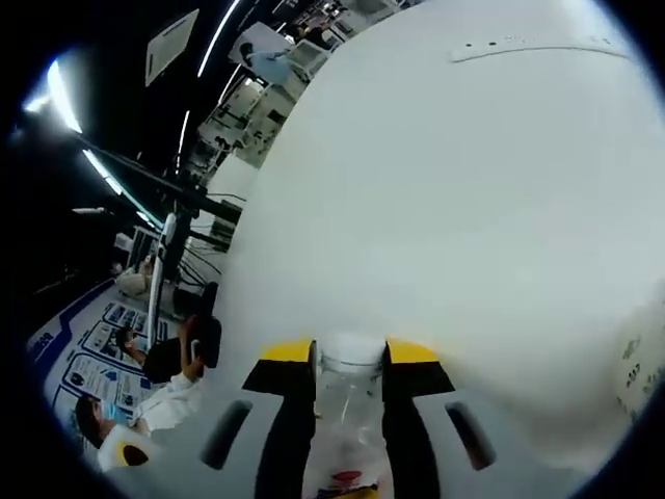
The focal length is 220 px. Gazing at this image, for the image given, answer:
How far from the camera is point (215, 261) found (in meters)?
1.549

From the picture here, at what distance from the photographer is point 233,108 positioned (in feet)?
12.413

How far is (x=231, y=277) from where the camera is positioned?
36.5 cm

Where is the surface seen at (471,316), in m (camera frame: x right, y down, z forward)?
(0.065, 0.038, 0.095)

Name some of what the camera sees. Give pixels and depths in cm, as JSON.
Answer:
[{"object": "white cap", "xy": [351, 347], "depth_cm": 9.8}, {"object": "bottle", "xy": [348, 426], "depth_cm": 11.1}]

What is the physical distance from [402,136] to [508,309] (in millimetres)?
164

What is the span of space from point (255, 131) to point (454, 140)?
4.819 m

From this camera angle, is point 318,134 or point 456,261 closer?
point 456,261

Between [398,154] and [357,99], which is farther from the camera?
[357,99]

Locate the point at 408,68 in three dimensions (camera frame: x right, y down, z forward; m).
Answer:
(0.086, -0.235, 0.218)

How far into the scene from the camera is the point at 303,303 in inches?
7.53

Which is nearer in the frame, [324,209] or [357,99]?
[324,209]

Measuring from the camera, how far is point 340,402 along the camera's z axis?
0.124 metres

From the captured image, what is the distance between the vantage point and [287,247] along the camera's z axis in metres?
0.247

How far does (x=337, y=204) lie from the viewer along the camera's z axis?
0.685 ft

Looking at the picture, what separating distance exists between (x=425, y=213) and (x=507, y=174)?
0.062m

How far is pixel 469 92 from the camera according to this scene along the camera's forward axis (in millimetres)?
139

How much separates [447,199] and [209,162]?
5.470 m
